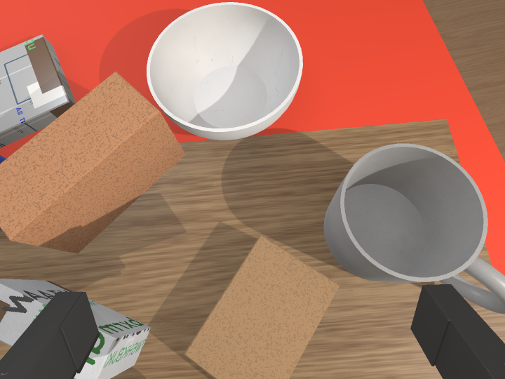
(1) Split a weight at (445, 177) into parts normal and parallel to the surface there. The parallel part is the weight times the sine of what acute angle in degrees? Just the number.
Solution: 89
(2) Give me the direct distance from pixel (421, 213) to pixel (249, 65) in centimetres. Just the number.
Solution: 17.4
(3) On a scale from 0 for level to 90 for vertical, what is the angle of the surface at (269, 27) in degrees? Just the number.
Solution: 78
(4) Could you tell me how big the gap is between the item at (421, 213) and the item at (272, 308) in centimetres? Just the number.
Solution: 1.3
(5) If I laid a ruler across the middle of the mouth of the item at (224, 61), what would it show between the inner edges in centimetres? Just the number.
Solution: 10.3
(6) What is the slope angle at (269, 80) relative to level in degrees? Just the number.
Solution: 40
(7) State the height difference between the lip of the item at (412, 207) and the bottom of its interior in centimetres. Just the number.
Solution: 5.7
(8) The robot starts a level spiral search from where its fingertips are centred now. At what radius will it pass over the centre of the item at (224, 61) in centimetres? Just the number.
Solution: 15.8
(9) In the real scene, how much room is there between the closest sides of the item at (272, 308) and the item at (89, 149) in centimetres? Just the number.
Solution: 8.8
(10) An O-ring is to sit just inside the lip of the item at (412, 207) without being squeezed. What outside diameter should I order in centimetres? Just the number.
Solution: 6.8
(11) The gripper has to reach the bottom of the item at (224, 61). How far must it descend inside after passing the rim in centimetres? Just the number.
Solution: 3.9
